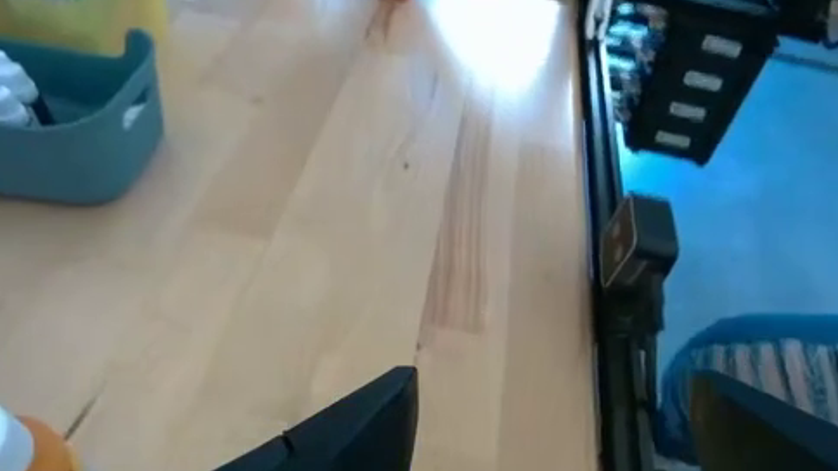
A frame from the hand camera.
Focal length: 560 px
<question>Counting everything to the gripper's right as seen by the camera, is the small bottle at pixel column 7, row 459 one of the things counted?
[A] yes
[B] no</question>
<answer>[B] no</answer>
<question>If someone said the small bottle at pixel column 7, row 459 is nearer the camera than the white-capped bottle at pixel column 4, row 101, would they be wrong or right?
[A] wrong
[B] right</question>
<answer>[B] right</answer>
